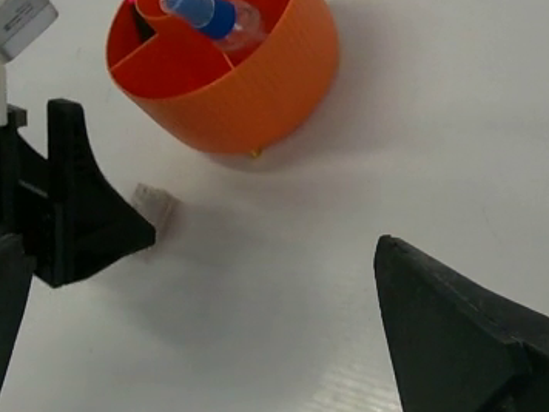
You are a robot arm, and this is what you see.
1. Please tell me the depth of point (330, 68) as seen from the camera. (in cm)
40.4 centimeters
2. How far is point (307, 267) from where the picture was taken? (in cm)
38.1 centimeters
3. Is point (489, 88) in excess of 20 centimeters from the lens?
Yes
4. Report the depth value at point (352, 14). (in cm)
45.4 centimeters
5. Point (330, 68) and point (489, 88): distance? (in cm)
10.0 centimeters
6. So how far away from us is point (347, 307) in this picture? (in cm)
35.9 centimeters
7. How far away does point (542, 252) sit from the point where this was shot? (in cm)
32.7 centimeters
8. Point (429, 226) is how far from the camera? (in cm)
35.9 centimeters
